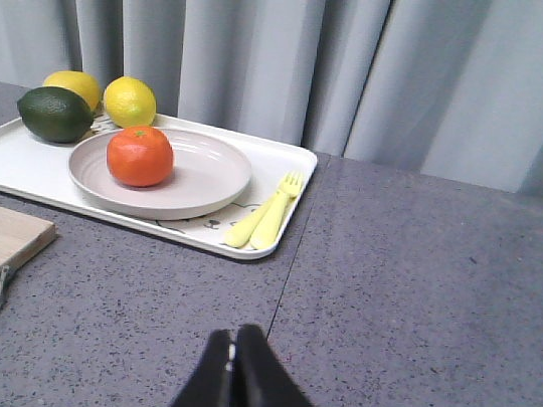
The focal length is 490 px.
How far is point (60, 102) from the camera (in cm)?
58.3
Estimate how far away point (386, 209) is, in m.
0.57
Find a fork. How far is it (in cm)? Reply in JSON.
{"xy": [265, 233], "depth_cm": 47.4}
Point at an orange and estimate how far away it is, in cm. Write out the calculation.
Location: (140, 151)
Edges: (107, 156), (173, 156)
Span in pixels = 173 − 107 = 66 px
Real span ≈ 6.8 cm
Distance from the camera = focal length × real span / span in pixels = 490 × 6.8 / 66 = 50.5 cm
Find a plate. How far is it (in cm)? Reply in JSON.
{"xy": [211, 170], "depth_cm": 59.9}
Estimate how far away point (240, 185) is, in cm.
54.4
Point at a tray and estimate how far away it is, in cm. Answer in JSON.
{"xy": [6, 160], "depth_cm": 56.8}
